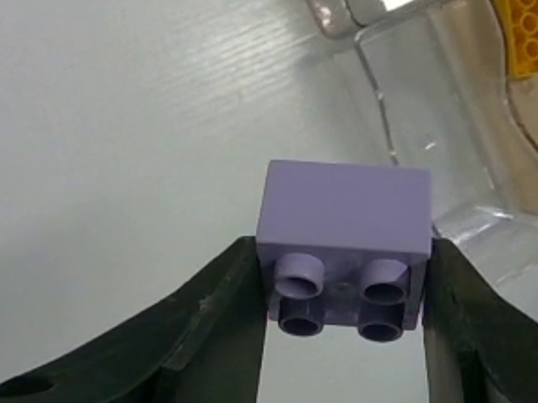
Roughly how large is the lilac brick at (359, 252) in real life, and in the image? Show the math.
Physical size ≈ 3.0 cm
Endpoints: (259, 245), (428, 257)
Size in the image = √((428 − 259)² + (257 − 245)²) = 169 px
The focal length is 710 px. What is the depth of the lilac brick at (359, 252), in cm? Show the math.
Depth = focal length × physical size / size in the image = 710 × 3.0 / 169 = 12.6 cm
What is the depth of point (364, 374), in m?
0.44
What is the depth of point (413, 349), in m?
0.45
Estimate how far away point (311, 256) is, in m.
0.13
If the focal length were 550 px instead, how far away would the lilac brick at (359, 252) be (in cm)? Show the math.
Depth = focal length × physical size / size in the image = 550 × 3.0 / 169 = 9.8 cm
